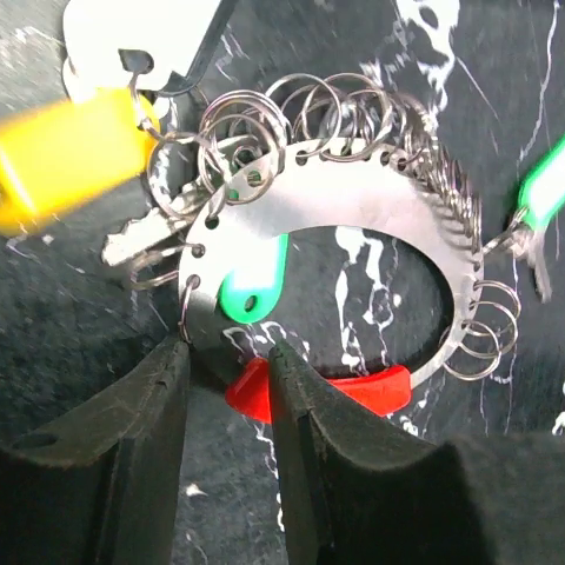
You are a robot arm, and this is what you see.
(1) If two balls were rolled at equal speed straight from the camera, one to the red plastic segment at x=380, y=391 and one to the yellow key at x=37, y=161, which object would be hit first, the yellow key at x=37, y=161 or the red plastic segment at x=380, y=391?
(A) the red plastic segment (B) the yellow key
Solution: B
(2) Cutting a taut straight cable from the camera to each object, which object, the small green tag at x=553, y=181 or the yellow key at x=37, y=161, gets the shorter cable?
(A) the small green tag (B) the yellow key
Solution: B
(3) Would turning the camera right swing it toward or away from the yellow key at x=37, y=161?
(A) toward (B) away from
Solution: B
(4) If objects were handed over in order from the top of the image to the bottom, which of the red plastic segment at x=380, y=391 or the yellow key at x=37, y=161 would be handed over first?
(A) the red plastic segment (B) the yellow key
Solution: B
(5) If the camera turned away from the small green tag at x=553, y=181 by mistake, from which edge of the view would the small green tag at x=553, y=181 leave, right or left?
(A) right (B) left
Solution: A
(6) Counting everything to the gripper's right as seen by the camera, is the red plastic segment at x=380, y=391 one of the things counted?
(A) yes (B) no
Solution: A
